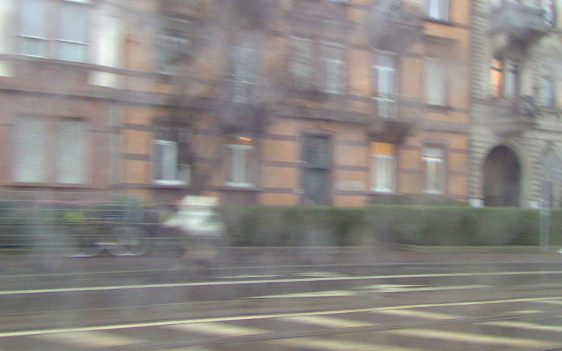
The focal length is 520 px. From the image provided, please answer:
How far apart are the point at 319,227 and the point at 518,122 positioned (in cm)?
1317

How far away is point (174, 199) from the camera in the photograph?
15.6 m

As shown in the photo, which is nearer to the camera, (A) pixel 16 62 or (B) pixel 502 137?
(A) pixel 16 62

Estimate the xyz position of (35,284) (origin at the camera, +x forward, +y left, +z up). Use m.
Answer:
(12.32, 5.85, -2.49)

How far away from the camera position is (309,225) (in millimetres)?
14560

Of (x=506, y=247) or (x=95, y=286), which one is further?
(x=506, y=247)

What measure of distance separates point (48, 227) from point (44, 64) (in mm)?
6419

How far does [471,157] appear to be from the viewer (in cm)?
2321

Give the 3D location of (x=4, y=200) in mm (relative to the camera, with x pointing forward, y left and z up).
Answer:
(12289, 6509, -569)

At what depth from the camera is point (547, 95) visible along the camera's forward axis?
84.9 feet

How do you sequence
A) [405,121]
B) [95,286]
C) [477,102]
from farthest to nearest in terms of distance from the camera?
1. [477,102]
2. [405,121]
3. [95,286]

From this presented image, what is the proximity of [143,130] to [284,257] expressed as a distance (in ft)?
27.4

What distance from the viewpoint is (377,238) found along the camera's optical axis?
1738cm

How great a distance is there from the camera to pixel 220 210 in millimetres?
10191

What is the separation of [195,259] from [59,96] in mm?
9318

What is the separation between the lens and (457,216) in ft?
52.5

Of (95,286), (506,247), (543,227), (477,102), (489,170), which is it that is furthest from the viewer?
(489,170)

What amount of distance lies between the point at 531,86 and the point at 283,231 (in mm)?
16569

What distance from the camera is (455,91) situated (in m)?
23.1

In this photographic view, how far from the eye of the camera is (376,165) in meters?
21.7

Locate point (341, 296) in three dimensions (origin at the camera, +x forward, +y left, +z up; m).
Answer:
(14.67, -1.71, -3.31)

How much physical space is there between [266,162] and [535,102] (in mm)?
13764

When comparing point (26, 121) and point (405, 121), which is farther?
point (405, 121)
